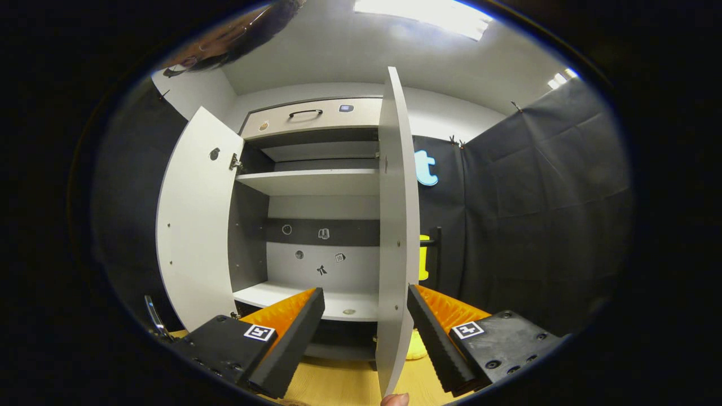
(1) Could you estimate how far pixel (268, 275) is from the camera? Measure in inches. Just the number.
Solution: 27.4
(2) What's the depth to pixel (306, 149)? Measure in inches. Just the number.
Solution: 25.9
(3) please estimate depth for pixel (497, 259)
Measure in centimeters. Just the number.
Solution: 76.3
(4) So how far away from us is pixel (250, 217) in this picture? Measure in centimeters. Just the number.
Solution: 59.8
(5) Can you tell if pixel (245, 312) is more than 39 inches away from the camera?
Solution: no
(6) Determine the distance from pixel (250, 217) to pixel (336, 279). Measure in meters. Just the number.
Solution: 0.454
